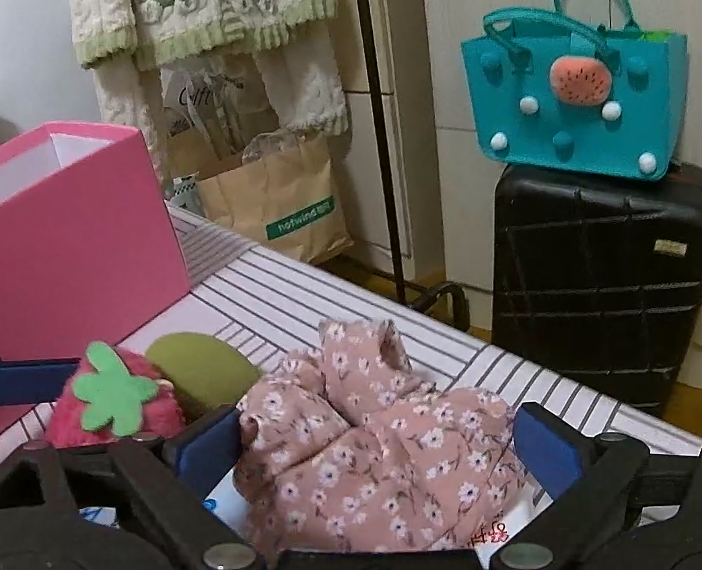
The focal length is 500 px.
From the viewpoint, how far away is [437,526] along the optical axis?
124 mm

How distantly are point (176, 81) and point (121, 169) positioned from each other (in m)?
1.254

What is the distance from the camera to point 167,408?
0.169m

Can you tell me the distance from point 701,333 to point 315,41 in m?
1.076

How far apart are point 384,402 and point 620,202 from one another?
604 millimetres

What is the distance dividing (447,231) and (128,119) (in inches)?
28.76

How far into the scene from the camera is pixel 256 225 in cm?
112.5

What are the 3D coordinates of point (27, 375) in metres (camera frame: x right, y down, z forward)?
(-0.136, 0.036, 0.176)

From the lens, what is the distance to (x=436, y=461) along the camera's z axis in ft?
0.440

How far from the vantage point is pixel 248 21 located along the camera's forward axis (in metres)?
0.920

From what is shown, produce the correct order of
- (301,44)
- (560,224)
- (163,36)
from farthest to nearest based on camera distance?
(301,44) > (163,36) > (560,224)

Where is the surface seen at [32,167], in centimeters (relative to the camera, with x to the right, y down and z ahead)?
(-28.1, -10.5, 36.9)

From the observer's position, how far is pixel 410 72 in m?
1.120

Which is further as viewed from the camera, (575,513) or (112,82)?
(112,82)

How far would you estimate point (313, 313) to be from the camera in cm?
27.6

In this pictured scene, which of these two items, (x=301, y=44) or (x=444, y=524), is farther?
(x=301, y=44)

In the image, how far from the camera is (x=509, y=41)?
0.589 metres

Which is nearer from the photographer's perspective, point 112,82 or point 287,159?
point 112,82

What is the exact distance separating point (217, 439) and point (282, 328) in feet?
0.487

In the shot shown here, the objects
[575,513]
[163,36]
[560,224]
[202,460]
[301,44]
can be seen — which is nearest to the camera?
[575,513]

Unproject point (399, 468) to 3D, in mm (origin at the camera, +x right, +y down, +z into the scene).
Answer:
(13, 51, 132)

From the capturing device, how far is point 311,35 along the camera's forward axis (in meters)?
1.074

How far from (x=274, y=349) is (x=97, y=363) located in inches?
3.91
